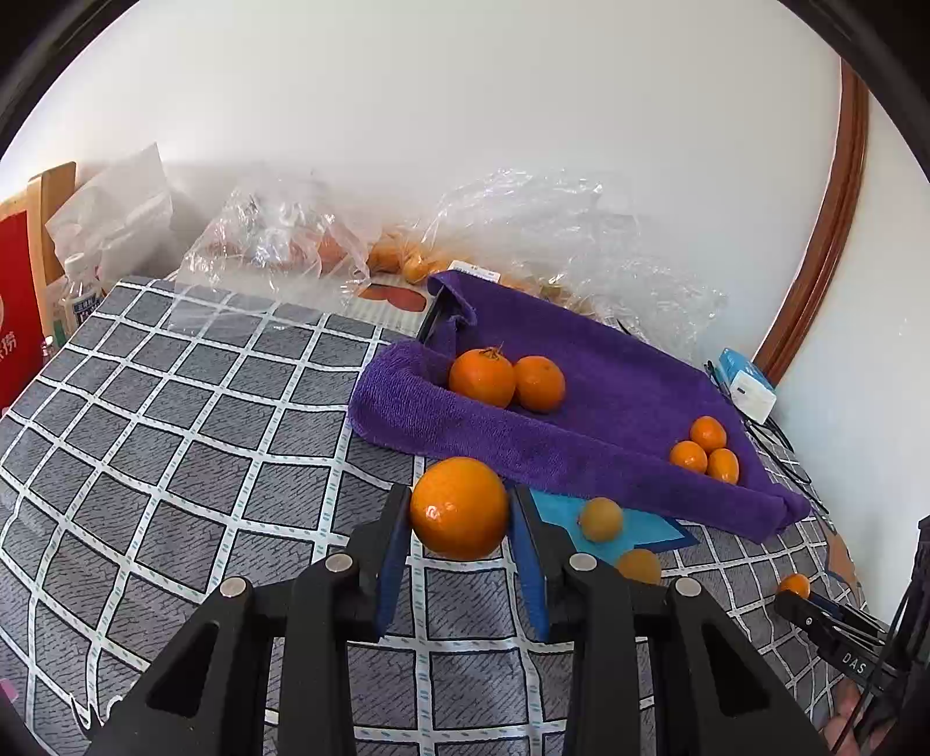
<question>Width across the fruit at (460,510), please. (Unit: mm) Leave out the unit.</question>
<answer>31</answer>
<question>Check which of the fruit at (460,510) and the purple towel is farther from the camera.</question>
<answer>purple towel</answer>
